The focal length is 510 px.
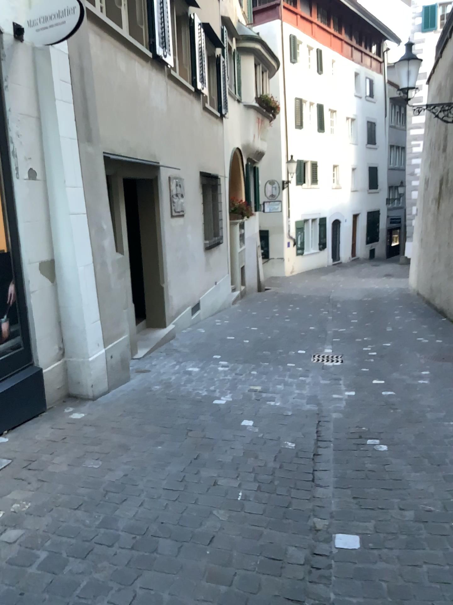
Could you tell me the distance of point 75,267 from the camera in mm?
4000

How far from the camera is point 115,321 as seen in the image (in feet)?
15.6

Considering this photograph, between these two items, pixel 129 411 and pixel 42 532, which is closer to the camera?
pixel 42 532

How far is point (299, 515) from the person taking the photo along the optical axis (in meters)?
2.40

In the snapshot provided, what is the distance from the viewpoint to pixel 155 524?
2.28 m

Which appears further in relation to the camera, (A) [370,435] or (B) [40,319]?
(B) [40,319]

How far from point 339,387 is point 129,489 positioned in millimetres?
2515

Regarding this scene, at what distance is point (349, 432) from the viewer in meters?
3.47

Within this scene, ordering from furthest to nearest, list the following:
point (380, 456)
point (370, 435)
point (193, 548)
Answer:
point (370, 435)
point (380, 456)
point (193, 548)

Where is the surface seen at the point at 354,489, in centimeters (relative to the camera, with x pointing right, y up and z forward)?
(67, -101, 266)

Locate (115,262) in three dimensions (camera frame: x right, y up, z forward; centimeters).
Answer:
(-106, 32, 489)

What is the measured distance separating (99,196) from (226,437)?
227 cm

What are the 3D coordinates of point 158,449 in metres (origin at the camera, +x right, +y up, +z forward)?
(-0.41, -0.93, 3.10)

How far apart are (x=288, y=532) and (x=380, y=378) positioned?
2867 millimetres

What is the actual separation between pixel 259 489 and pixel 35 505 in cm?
110

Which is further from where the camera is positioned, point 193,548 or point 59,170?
point 59,170

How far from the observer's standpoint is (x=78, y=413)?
3.73 meters

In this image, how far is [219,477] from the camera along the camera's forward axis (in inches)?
109

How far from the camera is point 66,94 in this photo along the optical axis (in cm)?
382

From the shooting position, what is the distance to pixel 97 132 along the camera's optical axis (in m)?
4.48

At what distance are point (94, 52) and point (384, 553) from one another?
4770 millimetres

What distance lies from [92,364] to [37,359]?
460 mm

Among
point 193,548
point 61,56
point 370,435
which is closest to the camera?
point 193,548
